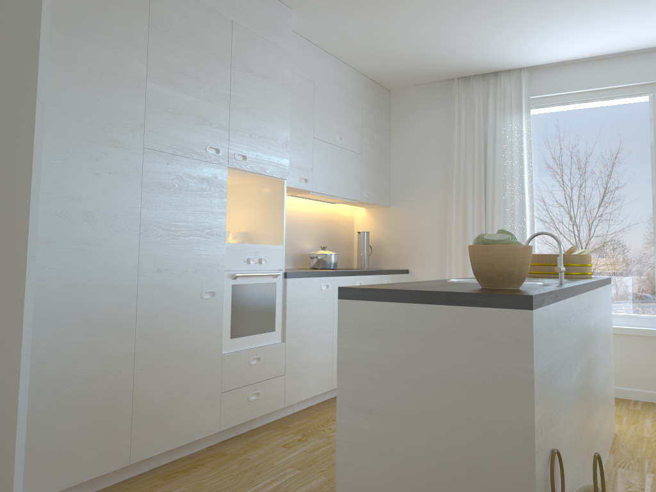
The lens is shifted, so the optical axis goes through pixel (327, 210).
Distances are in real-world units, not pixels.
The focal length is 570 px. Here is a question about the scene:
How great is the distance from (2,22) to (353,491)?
1594 millimetres

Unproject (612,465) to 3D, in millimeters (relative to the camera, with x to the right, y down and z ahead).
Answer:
(1467, 1315, 2921)

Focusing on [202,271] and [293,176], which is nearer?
[202,271]

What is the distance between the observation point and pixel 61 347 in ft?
7.51

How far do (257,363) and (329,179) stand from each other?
1.71 meters

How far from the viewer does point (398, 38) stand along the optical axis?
4281 mm

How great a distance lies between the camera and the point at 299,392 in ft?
12.2

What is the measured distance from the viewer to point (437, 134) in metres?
5.33

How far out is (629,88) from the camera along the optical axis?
4.58 meters

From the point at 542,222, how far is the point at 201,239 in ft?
10.3

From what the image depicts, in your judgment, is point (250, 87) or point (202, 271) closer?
point (202, 271)

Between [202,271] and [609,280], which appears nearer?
[202,271]

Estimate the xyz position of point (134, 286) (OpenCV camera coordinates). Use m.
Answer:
(-0.89, 0.35, 2.61)

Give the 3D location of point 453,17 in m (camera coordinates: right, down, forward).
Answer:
(0.86, -1.32, 3.89)

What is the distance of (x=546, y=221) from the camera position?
486 cm

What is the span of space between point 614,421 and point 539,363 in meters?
2.39

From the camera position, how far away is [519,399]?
151cm

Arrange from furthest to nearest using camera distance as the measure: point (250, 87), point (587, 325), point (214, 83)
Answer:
1. point (250, 87)
2. point (214, 83)
3. point (587, 325)

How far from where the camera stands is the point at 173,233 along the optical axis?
283 cm

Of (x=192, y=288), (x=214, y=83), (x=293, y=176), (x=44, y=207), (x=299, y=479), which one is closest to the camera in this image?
(x=44, y=207)

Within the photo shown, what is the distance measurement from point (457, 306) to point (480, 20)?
289 cm

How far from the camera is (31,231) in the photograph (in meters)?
1.20

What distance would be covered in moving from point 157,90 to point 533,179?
11.2ft
